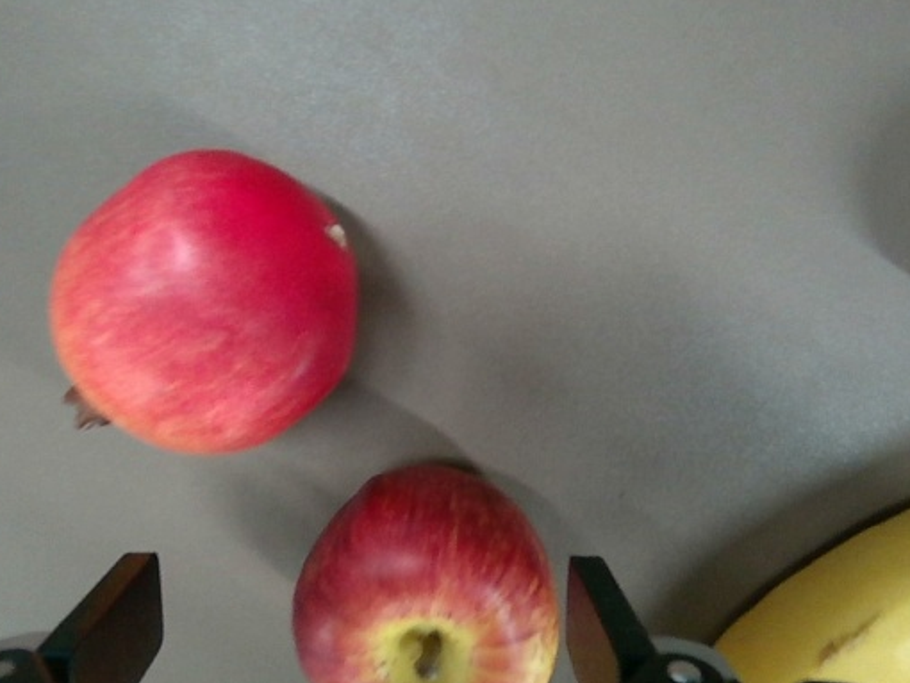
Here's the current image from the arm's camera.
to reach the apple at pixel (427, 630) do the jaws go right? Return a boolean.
true
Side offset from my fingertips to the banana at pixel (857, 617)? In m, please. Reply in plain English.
The TCP must translate sideways to align with the banana at pixel (857, 617), by 0.136 m right.
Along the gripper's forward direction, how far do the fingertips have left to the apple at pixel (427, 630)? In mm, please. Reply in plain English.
The forward offset of the apple at pixel (427, 630) from the gripper's fingertips along the gripper's pointing direction is 7 mm.
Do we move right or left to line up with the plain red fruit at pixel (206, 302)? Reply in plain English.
Horizontally, the plain red fruit at pixel (206, 302) is offset from the gripper to the left.
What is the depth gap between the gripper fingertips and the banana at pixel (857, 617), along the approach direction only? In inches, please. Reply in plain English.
Only counting the approach direction, the banana at pixel (857, 617) is forward of the fingertip plane by 1.0 in.
